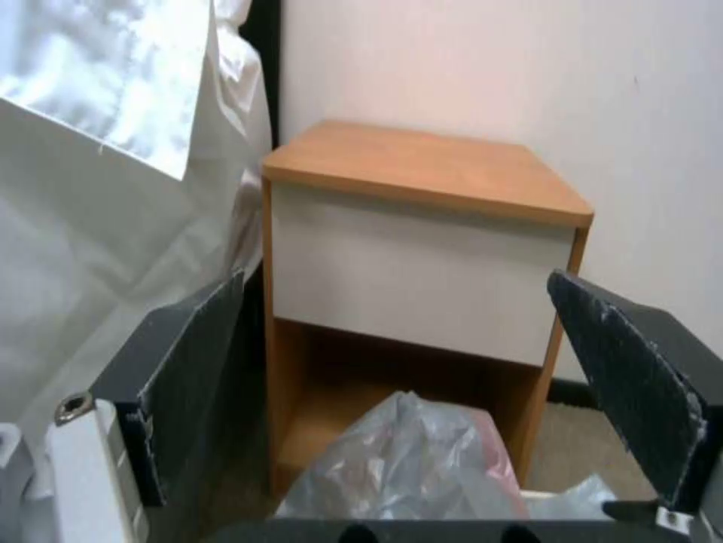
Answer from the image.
Quick one: depth of the spot at pixel (654, 324)?
around 8.6 cm
dist the spot at pixel (654, 324) to the spot at pixel (626, 152)?
around 75.7 cm
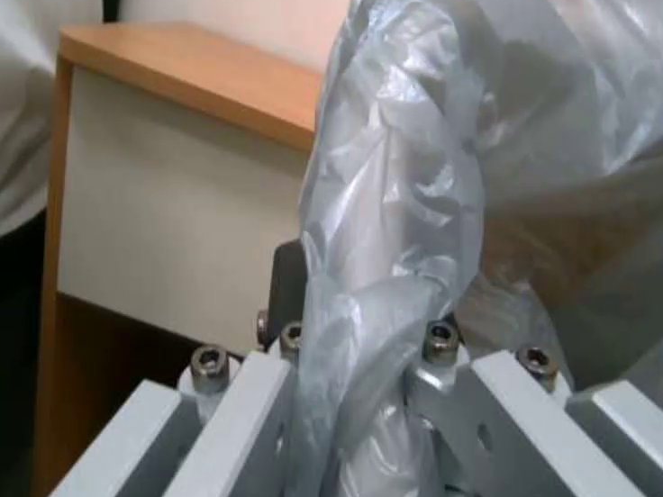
Quick one: depth of the spot at pixel (207, 44)?
around 49.0 cm
dist the spot at pixel (49, 297) to the spot at pixel (89, 167)?
around 10.1 cm
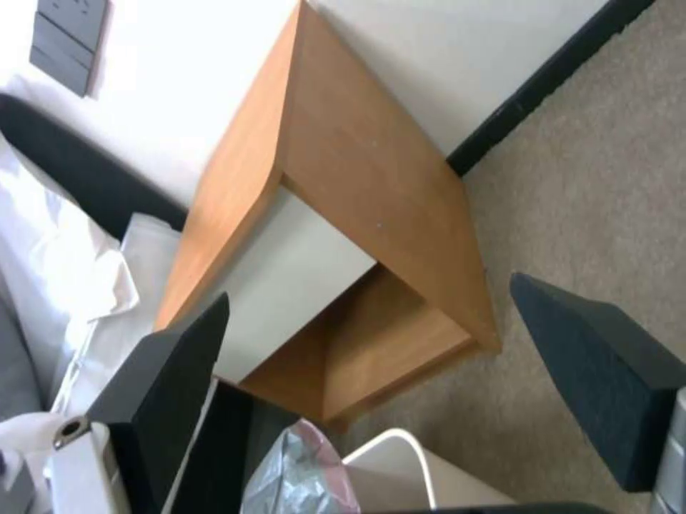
Quick one: depth of the spot at pixel (117, 474)?
around 7.2 cm
dist the spot at pixel (471, 42) to the spot at pixel (316, 454)?
around 57.9 cm
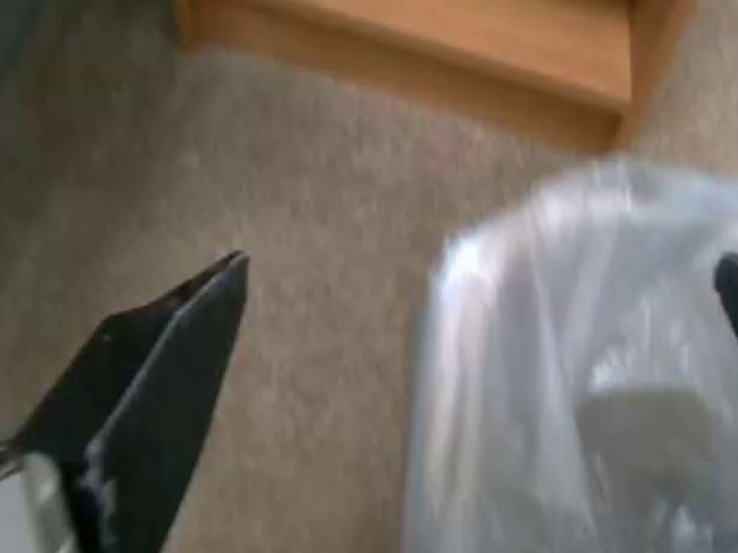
Quick one: depth of the spot at pixel (31, 296)?
around 44.0 cm
dist the spot at pixel (4, 318) to the spot at pixel (31, 296)?
around 1.9 cm
